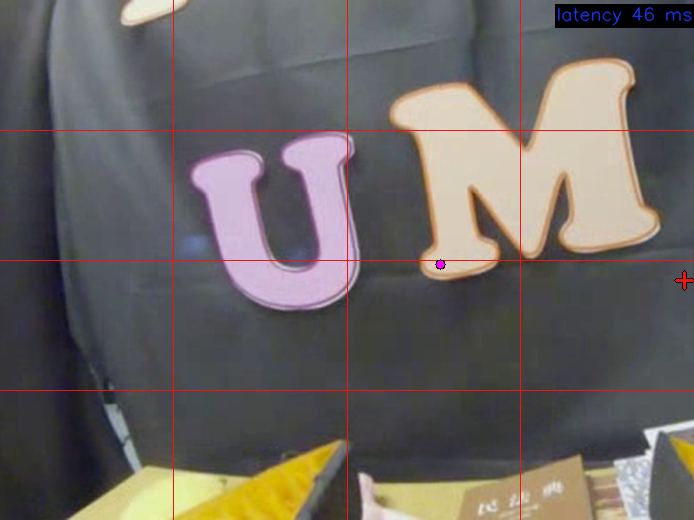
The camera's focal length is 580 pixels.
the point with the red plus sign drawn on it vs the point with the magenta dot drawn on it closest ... the point with the red plus sign drawn on it
